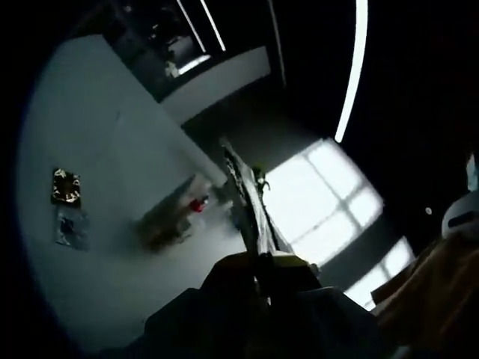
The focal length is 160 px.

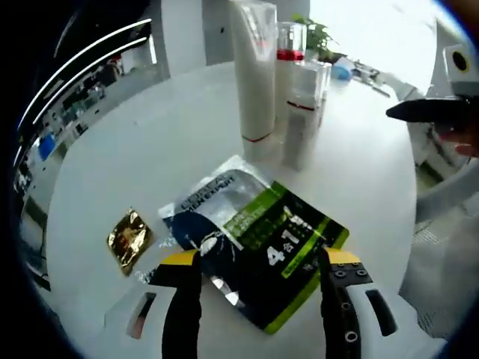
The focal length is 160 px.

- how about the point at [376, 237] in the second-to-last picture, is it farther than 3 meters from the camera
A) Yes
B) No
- B)
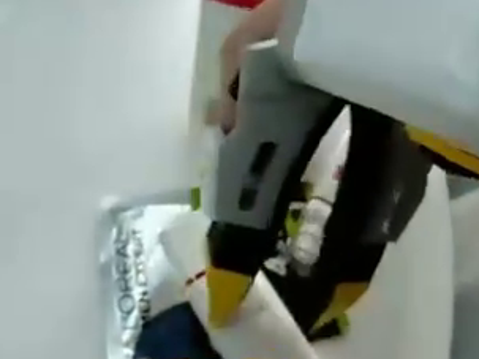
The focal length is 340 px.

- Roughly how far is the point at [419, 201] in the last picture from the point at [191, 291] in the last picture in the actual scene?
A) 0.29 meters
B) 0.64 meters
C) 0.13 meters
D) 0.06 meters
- C)
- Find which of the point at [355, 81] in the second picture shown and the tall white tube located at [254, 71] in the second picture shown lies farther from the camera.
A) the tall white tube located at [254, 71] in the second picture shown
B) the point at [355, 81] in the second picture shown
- B)
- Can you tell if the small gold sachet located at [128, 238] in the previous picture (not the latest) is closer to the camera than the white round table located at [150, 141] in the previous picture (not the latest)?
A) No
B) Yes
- B)
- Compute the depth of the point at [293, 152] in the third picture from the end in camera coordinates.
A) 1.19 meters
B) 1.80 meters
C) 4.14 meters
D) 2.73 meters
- D)
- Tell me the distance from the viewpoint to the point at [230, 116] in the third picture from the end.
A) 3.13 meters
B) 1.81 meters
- A)
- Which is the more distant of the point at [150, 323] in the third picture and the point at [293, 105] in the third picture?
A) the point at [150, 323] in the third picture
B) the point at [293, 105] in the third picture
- A)
